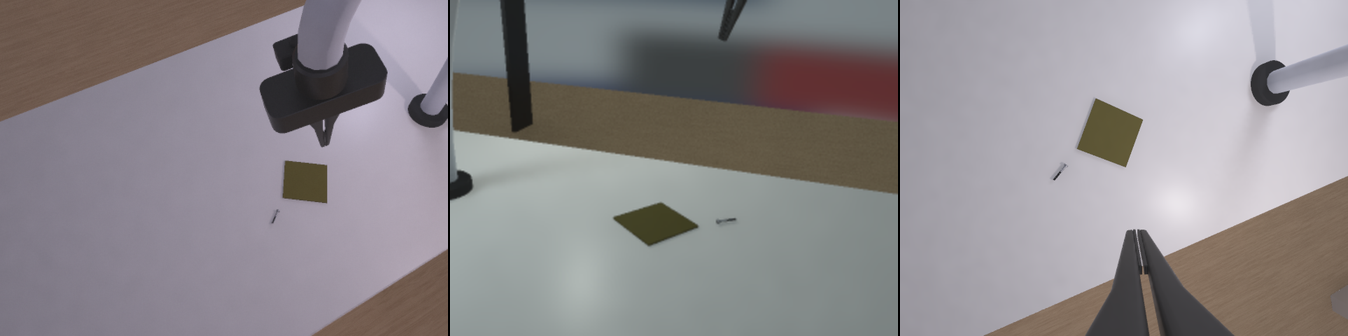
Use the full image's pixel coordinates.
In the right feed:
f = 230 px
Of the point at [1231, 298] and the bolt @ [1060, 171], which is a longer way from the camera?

The point at [1231, 298].

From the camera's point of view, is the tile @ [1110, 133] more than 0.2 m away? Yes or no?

yes

